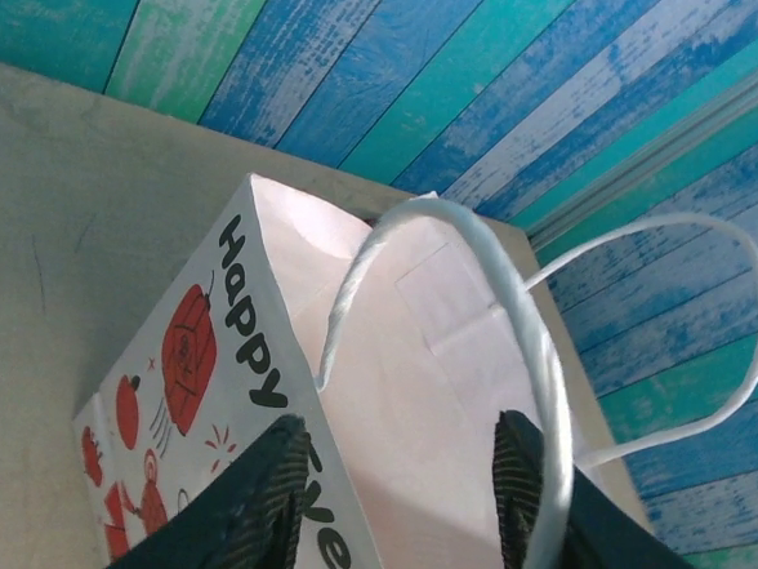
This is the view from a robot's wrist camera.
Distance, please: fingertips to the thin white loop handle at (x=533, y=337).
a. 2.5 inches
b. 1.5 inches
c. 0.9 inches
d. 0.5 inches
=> b.
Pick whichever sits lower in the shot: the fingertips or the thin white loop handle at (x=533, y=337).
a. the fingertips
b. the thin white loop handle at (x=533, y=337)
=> a.
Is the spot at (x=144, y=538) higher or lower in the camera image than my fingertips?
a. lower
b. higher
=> a.
